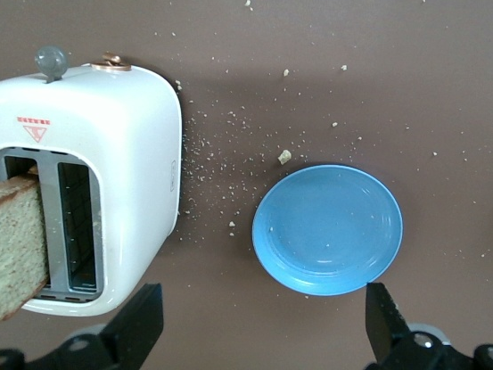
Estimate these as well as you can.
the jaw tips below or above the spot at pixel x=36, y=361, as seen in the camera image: Above
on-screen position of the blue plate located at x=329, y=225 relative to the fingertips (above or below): Above
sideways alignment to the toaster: 136 mm left
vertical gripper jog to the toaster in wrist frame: 76 mm up
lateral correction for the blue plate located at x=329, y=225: Right
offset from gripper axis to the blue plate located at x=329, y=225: 67 mm right, then 54 mm down
